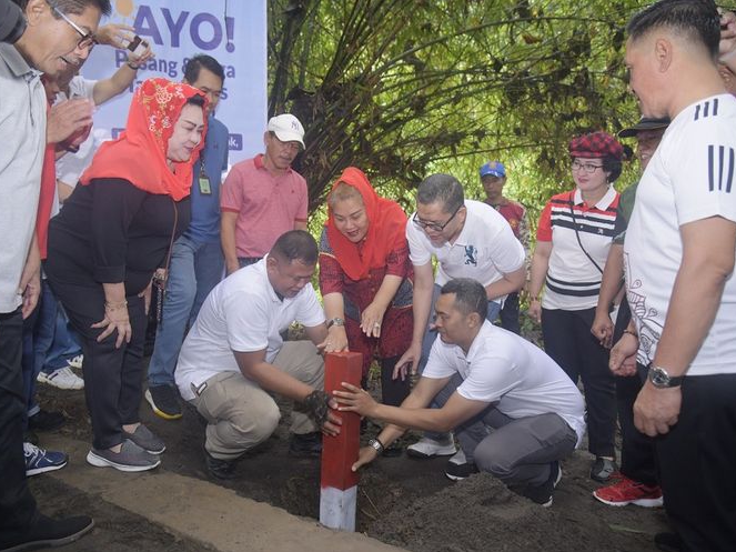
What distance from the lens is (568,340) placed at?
3.88m

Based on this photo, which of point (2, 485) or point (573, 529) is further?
point (573, 529)

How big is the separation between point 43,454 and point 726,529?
266cm

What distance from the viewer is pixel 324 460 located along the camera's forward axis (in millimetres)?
3032

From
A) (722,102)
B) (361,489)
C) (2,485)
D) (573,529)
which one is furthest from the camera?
(361,489)

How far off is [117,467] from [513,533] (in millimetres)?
1762

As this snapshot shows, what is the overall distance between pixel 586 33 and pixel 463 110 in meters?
1.22

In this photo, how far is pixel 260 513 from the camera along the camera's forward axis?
2656 millimetres

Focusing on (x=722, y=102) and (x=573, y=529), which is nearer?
(x=722, y=102)

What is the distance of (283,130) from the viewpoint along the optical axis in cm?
409

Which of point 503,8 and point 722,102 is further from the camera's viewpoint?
point 503,8

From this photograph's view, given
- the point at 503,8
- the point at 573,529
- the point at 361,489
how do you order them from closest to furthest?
the point at 573,529, the point at 361,489, the point at 503,8

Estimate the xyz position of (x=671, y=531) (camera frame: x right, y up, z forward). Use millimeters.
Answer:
(1379, -1163, 3064)

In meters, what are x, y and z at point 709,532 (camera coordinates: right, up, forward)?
(0.94, -0.71, 1.85)

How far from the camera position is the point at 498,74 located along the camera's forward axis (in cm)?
533

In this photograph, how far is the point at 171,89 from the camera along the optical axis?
304 cm

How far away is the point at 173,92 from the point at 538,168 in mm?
3934

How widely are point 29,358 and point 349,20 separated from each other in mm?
3457

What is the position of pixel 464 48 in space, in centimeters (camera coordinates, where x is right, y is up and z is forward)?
(76, 179, 525)

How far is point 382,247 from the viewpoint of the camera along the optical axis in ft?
12.6

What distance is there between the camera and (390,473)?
3731mm

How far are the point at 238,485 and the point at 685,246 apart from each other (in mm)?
2489

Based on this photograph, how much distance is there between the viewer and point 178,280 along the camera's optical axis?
154 inches
